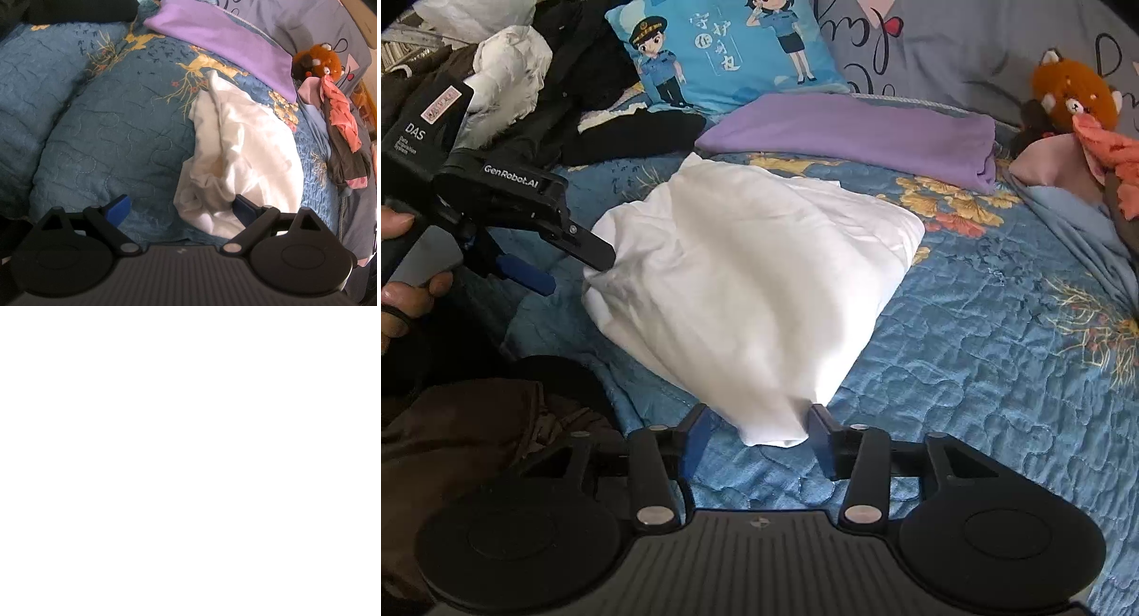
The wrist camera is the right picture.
Is the bed at x=997, y=370 nearer the camera than the surface at x=988, y=255 is? Write 1 for yes and 0 for no. 1
How much distance separates the camera from the surface at x=806, y=270? I need it in inches. 7.3 in
depth of the surface at x=716, y=91
I need it in inches. 21.5 in
How do the surface at x=998, y=538 and the white garment at x=755, y=284 compare, which is closer to the camera? The surface at x=998, y=538
How far into the scene is the surface at x=755, y=410, counting from the camera? I need it in inches. 6.6 in
The surface at x=511, y=102 is it farther from camera than the surface at x=525, y=341? Write 1 for yes and 0 for no. 1
